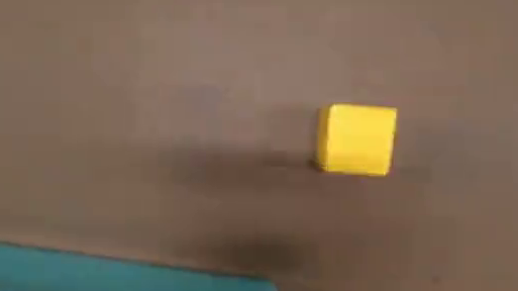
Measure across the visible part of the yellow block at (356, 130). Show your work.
Real size: about 4.9 cm
Endpoints: (353, 172), (359, 105)
Size in pixels = sqrt((359 - 353)^2 + (172 - 105)^2) = 67 px
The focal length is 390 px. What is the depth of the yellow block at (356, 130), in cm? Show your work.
Depth = focal length * real size / size in pixels = 390 * 4.9 / 67 = 28.5 cm
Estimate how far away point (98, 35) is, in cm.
31.0
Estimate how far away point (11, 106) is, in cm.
31.8
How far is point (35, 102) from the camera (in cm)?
31.8
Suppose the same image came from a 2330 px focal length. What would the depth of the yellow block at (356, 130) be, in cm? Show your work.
Depth = focal length * real size / size in pixels = 2330 * 4.9 / 67 = 170.4 cm
